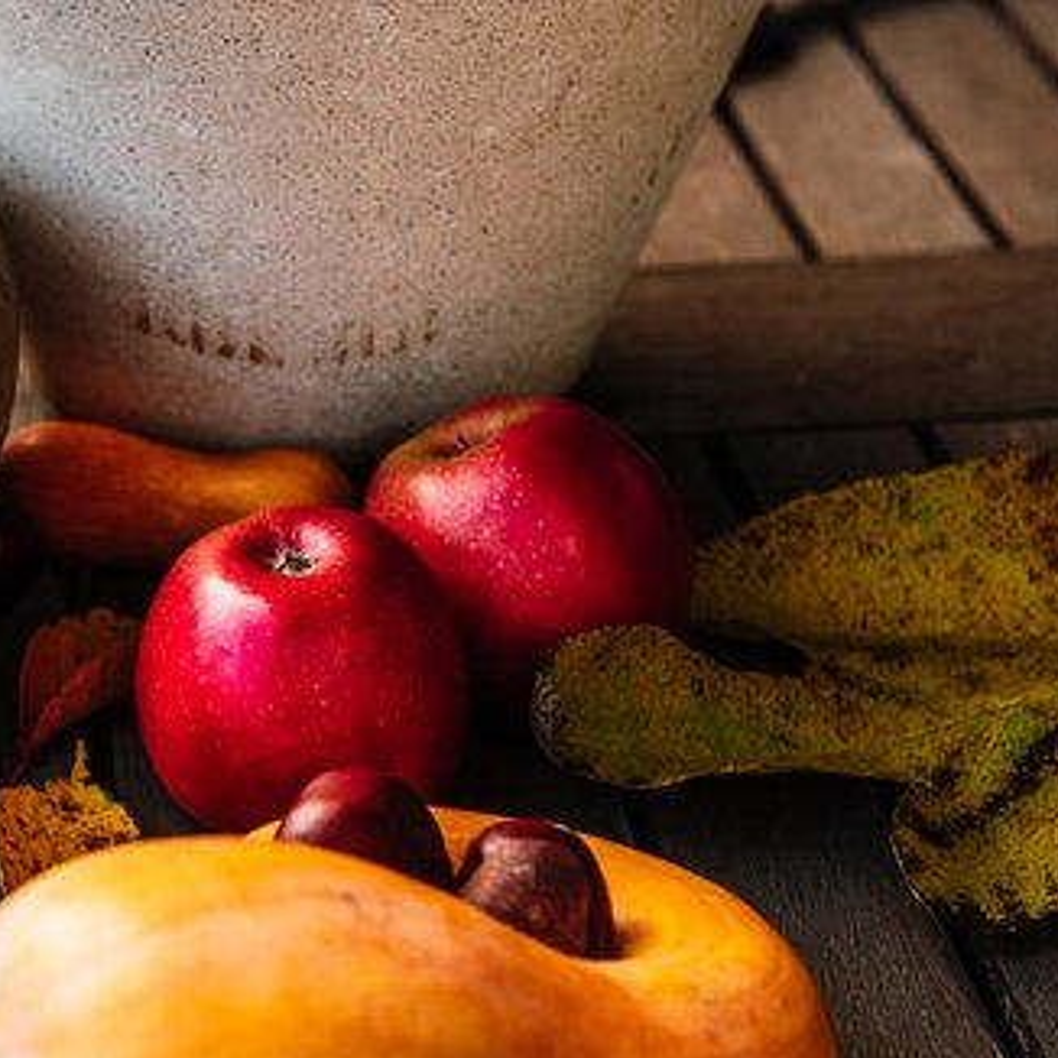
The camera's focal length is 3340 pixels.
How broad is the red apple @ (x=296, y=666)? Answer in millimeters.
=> about 79 millimeters
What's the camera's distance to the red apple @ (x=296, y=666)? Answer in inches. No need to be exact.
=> about 31 inches
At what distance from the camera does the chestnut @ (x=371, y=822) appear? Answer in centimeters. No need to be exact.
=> about 70 centimeters
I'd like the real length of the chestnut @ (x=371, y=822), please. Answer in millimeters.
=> about 33 millimeters
